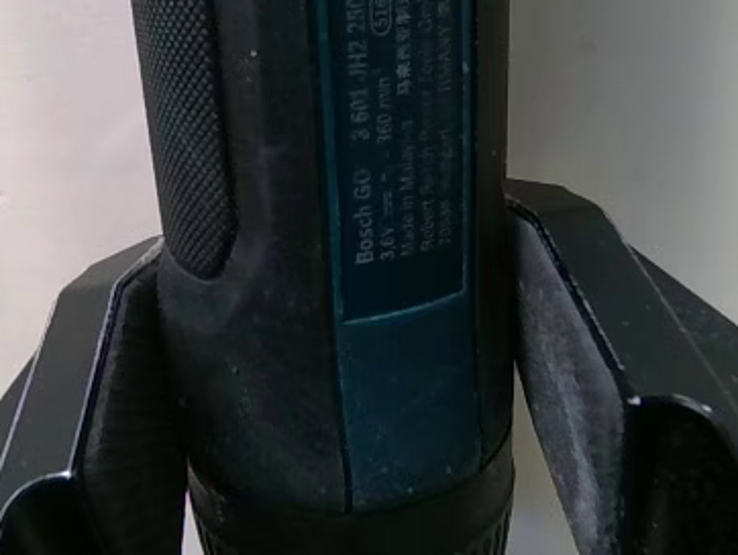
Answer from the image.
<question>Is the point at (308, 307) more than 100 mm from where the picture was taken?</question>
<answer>No</answer>
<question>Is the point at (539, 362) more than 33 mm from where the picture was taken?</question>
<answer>Yes</answer>
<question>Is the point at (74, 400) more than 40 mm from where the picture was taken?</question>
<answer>Yes</answer>
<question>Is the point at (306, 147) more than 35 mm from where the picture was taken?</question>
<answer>Yes</answer>
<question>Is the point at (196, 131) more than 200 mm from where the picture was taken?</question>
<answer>No</answer>
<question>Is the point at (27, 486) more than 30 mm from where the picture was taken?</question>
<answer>Yes</answer>
